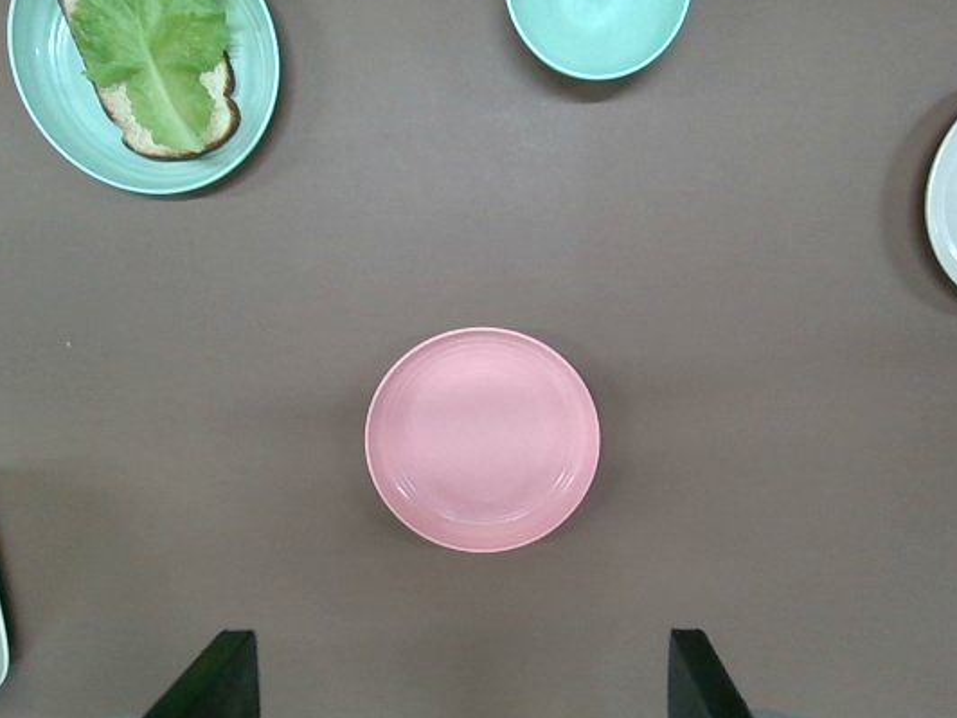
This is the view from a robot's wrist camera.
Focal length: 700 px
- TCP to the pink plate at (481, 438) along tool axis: 443 mm.
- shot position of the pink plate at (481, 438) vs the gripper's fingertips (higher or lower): Higher.
